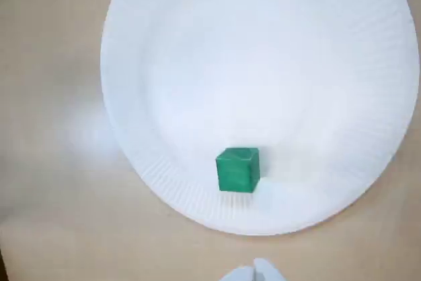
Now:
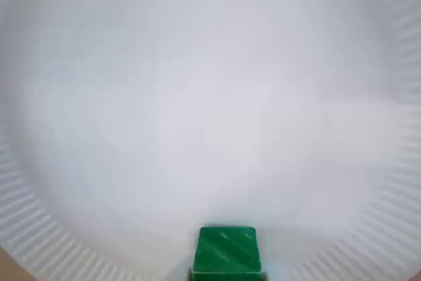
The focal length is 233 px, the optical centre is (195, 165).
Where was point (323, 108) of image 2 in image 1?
[303, 51]
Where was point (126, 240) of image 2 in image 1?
[191, 165]
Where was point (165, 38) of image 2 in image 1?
[202, 33]
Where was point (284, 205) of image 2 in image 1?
[291, 125]
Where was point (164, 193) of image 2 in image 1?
[211, 129]
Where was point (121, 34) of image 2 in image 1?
[179, 37]
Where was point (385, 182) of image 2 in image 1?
[361, 93]
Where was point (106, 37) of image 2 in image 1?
[172, 40]
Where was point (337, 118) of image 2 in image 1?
[314, 56]
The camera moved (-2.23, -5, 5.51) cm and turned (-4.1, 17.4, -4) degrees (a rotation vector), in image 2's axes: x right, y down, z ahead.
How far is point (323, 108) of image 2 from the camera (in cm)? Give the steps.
In image 1: (303, 51)
Lens distortion: small
Corrected for the turn = (303, 51) rotated by (4.1, -17.4, 4) degrees = (235, 46)
Parallax in x = 235 - 323 = -88 px
Pixels from centre = 235 - 195 = 40 px
Depth = (focal length · move right - pixels from centre · move ahead) / parallax = (233 · (-2.23) - 40 · 5.51) / (-88) = (-519.59 - 220.4) / (-88) = -739.99 / (-88) = 8.4 cm
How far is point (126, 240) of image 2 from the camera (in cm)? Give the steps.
In image 1: (191, 165)
Lens distortion: small
Corrected for the turn = (191, 165) rotated by (4.1, -17.4, 4) degrees = (118, 145)
Parallax in y = 145 - 240 = -95 px
Pixels from centre = 145 - 165 = -20 px
Depth = (focal length · move down - pixels from centre · move ahead) / parallax = (233 · (-5) - (-20) · 5.51) / (-95) = (-1165 - (-110.2)) / (-95) = -1054.8 / (-95) = 11.1 cm
